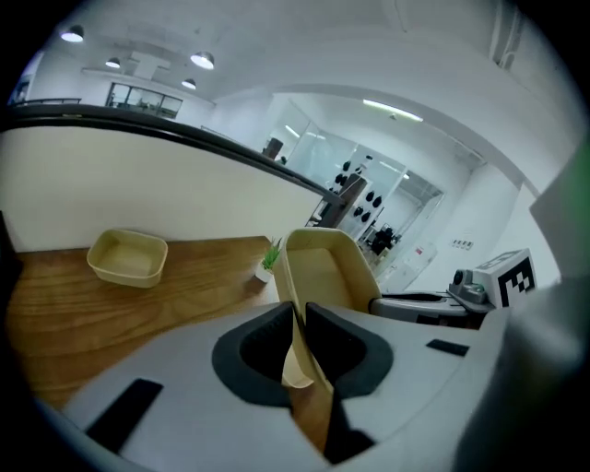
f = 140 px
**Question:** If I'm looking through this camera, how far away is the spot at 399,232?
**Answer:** Around 3.79 m

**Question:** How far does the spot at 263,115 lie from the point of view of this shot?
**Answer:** Around 2.19 m

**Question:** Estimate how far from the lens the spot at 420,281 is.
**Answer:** Around 1.48 m

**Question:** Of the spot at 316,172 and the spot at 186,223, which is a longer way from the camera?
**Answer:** The spot at 316,172

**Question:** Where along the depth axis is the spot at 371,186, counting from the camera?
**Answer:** Around 2.67 m

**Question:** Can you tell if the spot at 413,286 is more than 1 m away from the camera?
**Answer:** Yes

